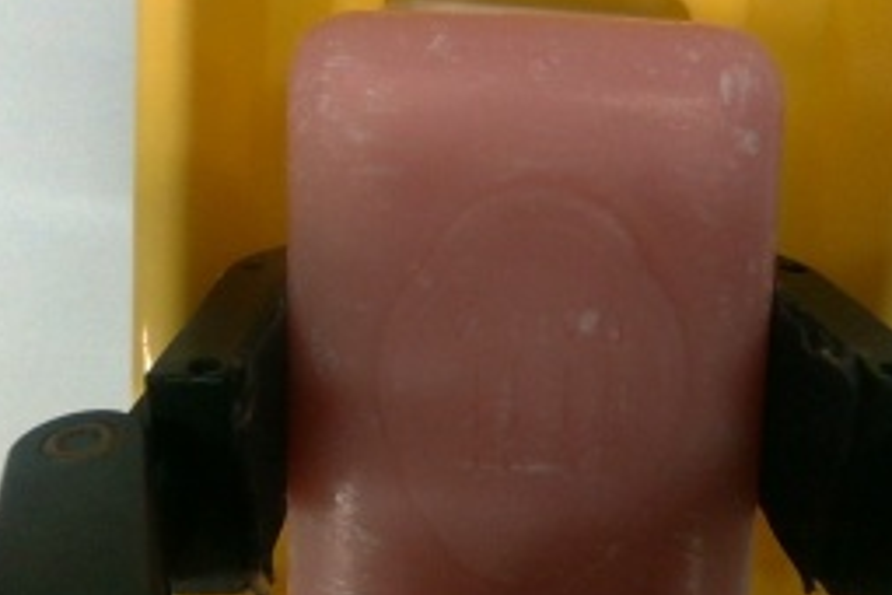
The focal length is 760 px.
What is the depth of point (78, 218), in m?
0.13
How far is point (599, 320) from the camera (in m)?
0.07
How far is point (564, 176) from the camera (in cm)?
7.1
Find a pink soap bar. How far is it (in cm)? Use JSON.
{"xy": [533, 155], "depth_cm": 7.1}
